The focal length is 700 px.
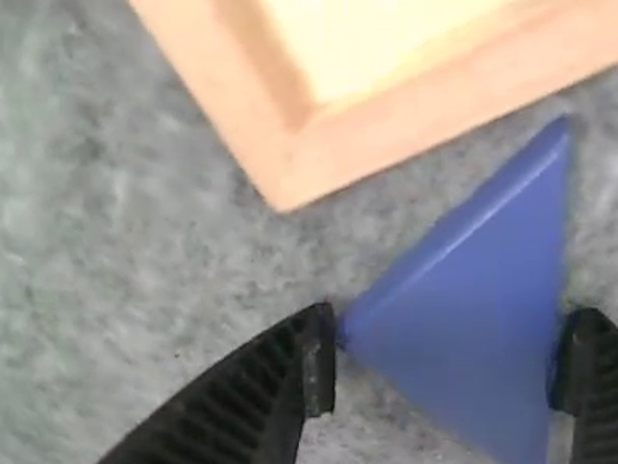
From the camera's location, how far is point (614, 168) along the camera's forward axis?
10.3 cm

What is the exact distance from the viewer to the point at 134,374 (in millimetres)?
136

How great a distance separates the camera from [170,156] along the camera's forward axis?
11.2cm

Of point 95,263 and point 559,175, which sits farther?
point 95,263

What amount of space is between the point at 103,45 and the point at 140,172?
0.066ft

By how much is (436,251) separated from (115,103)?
53mm

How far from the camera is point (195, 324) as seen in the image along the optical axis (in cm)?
12.8

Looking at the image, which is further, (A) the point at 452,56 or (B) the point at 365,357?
(B) the point at 365,357

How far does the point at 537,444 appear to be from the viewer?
120mm

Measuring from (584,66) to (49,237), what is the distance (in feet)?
0.292

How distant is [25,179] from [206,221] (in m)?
0.029

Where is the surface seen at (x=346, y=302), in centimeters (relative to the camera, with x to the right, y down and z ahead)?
(0.6, 1.2, 12.1)

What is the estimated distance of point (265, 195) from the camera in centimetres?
10.4

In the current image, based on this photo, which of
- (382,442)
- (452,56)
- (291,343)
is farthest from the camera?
(382,442)

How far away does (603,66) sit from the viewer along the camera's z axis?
87 mm

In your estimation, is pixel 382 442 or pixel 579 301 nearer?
pixel 579 301

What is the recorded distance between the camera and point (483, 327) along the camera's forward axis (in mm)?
110

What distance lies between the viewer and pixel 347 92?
0.328ft

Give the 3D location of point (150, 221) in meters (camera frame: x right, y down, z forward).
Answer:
(-0.026, -0.002, 0.119)

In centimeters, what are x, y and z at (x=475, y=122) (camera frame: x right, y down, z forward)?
(2.2, -1.5, 9.3)

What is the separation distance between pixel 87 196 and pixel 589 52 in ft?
0.261

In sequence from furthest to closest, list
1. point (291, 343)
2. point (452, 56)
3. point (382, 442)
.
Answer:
point (382, 442) > point (291, 343) > point (452, 56)

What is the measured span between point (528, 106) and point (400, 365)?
0.046 m
